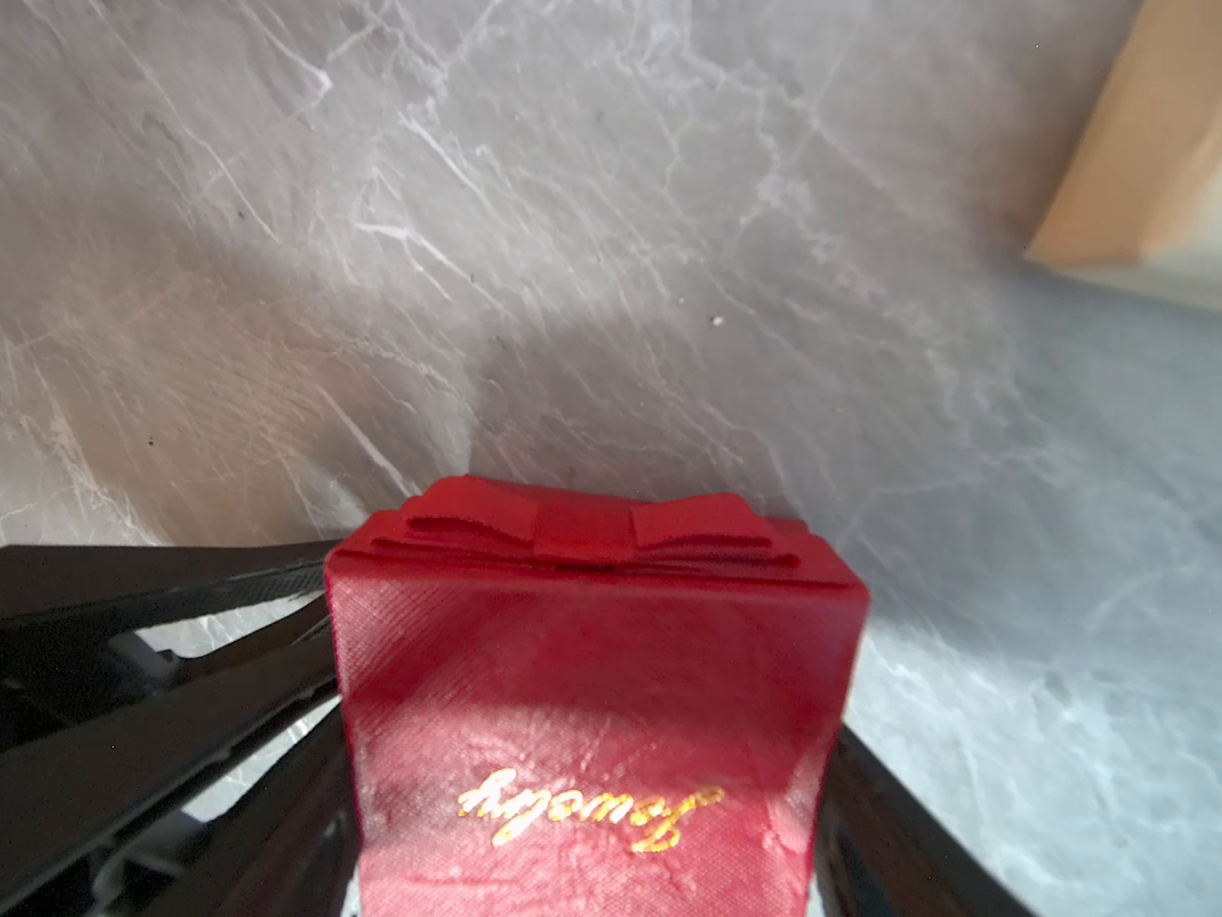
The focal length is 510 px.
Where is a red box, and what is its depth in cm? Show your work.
Position in the image: (596, 657)
Opposite edges: (343, 697), (845, 697)
Size in the image = 845 - 343 = 502 px
Actual size: about 8.1 cm
Depth = focal length * actual size / size in the image = 510 * 8.1 / 502 = 8.2 cm
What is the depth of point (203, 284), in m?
0.139
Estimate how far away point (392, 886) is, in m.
0.090
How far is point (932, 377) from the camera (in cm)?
9.6
